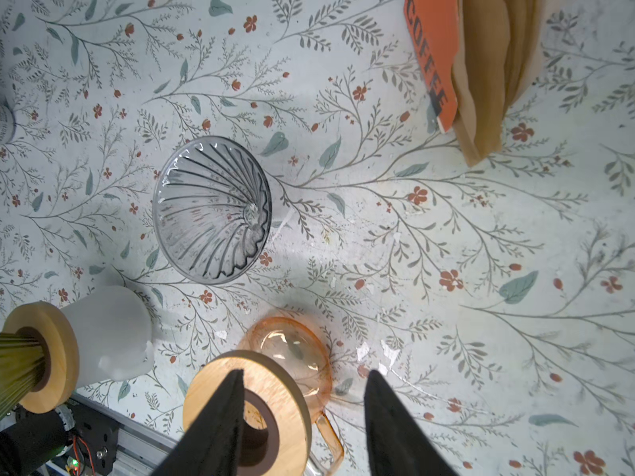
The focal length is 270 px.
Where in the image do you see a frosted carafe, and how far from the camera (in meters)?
(102,329), 0.273 meters

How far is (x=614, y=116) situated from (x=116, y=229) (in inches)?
20.18

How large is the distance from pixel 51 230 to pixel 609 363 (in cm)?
64.1

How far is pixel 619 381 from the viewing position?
217 millimetres

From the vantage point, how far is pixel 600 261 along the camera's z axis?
0.216 m

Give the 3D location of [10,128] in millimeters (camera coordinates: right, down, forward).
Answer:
(-461, -155, 375)

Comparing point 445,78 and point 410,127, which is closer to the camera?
point 445,78

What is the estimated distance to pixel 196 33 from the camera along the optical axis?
0.296m

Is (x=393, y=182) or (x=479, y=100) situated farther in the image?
(x=393, y=182)

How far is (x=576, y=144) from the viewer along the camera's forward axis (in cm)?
21.6

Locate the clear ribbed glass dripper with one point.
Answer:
[211,210]

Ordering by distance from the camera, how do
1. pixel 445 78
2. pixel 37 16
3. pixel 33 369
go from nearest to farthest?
pixel 445 78 < pixel 33 369 < pixel 37 16

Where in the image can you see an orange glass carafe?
[287, 358]

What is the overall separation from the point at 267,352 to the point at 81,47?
0.449 metres

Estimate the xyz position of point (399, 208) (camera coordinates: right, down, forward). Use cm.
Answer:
(7.5, -2.6, 25.1)

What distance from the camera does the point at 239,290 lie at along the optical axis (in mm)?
298

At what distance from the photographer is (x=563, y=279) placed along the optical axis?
22.2 centimetres

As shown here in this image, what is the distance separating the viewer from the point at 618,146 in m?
0.209

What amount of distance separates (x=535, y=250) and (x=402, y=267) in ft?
0.340

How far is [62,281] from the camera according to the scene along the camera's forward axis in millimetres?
371
